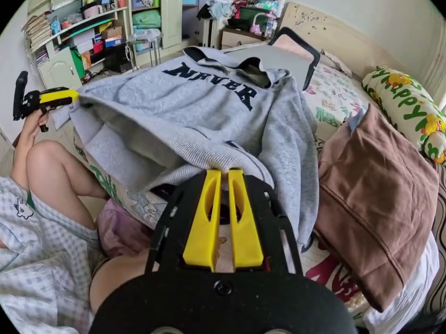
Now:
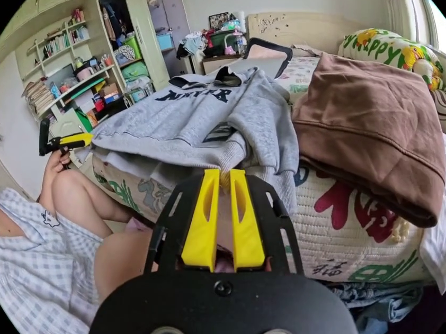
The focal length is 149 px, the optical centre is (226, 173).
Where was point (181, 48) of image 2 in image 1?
[205, 10]
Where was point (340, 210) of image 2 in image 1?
[324, 277]
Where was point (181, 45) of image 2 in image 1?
[206, 6]
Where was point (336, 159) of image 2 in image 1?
[341, 245]
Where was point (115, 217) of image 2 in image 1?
[93, 194]
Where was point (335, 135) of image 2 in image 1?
[350, 222]
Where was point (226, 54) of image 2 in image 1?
[251, 31]
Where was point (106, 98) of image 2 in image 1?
[107, 41]
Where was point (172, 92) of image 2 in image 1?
[185, 65]
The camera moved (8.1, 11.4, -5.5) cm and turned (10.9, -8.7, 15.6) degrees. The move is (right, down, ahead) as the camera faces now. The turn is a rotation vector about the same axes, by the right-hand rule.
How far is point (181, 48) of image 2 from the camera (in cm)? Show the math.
Match in image 1: (205, 10)
Lens distortion: too large to triangulate
Estimated depth ≈ 162.9 cm
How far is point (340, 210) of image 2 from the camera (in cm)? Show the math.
Match in image 1: (324, 277)
Lens distortion: too large to triangulate
Estimated depth ≈ 18.9 cm
